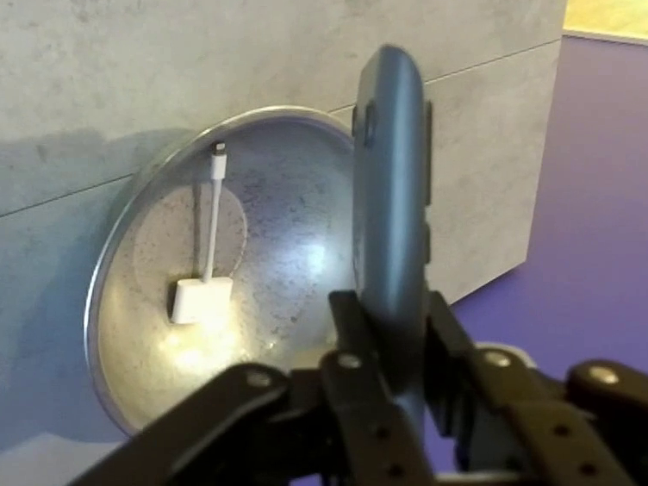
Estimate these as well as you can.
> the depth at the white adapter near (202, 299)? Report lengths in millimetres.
395 mm
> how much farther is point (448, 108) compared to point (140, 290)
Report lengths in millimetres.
140 mm
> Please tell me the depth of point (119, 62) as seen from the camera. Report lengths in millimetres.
316 mm
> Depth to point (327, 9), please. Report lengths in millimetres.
395 mm
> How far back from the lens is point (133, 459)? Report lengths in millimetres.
95 mm
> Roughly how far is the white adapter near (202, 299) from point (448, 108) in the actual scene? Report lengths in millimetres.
252 mm
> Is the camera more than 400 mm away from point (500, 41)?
yes
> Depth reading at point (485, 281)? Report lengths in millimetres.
660 mm
